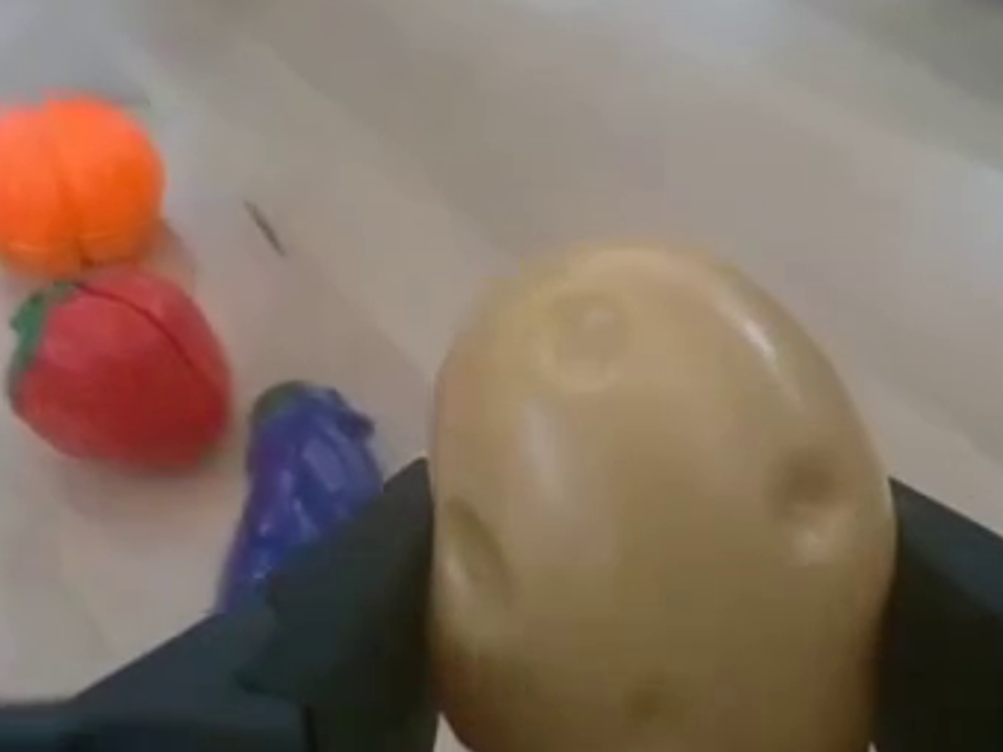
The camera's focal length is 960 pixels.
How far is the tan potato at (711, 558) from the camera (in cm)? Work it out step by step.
Physical size ≈ 3.8 cm
Edge pixels: (435, 558), (892, 558)
Apparent size = 892 - 435 = 457 px
Depth = focal length · physical size / apparent size = 960 · 3.8 / 457 = 8.0 cm
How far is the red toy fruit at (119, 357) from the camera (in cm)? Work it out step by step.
Physical size ≈ 4.4 cm
Edge pixels: (119, 269), (119, 464)
Apparent size = 464 - 269 = 195 px
Depth = focal length · physical size / apparent size = 960 · 4.4 / 195 = 21.7 cm
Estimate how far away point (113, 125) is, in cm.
26.3
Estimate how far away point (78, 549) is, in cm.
21.2
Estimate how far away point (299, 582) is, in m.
0.070
